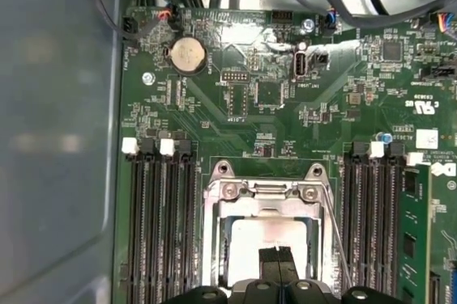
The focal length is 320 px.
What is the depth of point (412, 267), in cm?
17.1
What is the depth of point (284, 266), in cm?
13.4
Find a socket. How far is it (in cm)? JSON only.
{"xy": [267, 216], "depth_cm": 18.4}
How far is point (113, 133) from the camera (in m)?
0.185
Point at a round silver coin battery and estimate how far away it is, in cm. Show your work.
Position in the image: (185, 56)
Edge pixels: (178, 38), (197, 73)
Size in pixels = sqrt((197 - 178)**2 + (73 - 38)**2) = 40 px
Actual size ~ 2.3 cm
Depth = focal length * actual size / size in pixels = 320 * 2.3 / 40 = 18.4 cm
